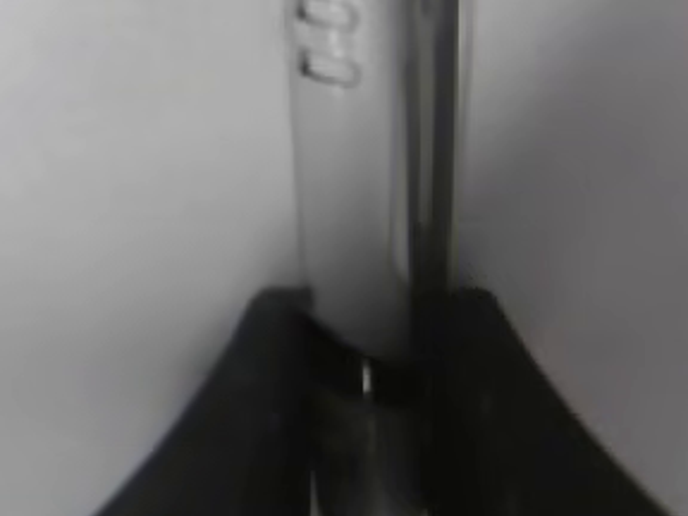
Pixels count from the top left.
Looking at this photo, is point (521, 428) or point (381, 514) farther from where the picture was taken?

point (381, 514)

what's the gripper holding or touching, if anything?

looks like a long grey object

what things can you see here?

there are two dark gripper fingers, a long grey object with dark markings on it, and a plain pale grey background.

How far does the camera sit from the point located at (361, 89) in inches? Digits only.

4.1

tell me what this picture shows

it's a blurry, greyish close-up of dark gripper fingers at the bottom with a long, smooth object between them against a plain pale surface.

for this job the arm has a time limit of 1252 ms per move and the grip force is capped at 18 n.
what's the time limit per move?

the time limit is 1252 ms per move.

